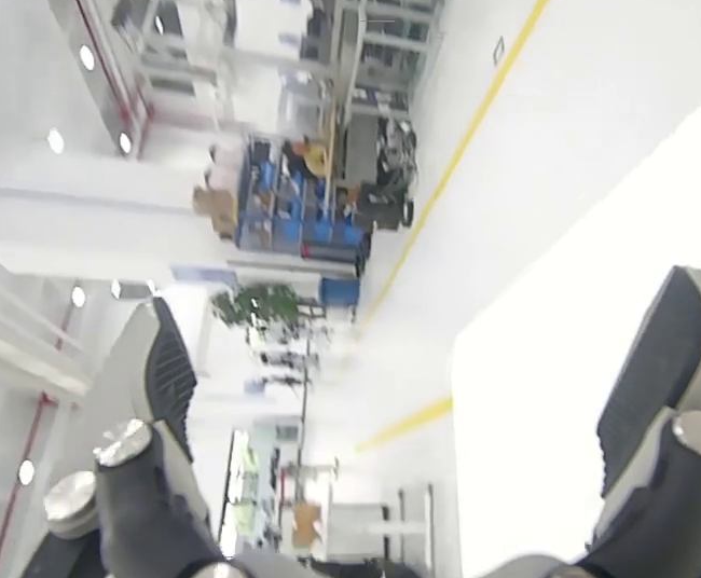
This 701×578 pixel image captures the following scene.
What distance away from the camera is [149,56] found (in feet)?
15.127

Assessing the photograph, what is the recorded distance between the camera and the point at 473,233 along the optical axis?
2.648m

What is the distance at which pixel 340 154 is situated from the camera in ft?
14.419

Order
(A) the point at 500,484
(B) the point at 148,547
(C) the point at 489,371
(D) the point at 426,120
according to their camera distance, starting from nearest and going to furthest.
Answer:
(B) the point at 148,547 < (A) the point at 500,484 < (C) the point at 489,371 < (D) the point at 426,120

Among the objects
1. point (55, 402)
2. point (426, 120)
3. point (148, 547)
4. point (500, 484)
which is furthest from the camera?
point (55, 402)

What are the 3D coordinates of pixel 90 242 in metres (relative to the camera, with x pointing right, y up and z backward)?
(-2.861, 0.550, -5.690)

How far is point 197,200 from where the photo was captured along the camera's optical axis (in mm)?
5704

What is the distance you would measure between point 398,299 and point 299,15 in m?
2.749

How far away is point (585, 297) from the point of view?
0.466 meters

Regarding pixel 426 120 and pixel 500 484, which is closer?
pixel 500 484

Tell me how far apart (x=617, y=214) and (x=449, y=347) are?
2.505 meters

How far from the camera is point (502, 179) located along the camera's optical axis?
2.328 m

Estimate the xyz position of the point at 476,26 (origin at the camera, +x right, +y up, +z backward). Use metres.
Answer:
(0.825, 1.707, -2.943)

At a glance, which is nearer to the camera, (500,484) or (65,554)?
(65,554)

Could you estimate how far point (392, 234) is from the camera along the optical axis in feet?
15.889

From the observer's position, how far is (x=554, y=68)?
6.245 feet

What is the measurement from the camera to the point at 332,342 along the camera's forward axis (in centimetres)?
691.9

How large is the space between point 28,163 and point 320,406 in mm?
4537

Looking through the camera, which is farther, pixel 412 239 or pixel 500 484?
pixel 412 239

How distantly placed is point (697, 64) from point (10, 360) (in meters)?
7.220

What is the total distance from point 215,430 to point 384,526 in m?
4.756

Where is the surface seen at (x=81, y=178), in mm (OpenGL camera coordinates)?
(-3012, 1284, -5770)

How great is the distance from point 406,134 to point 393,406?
2370mm
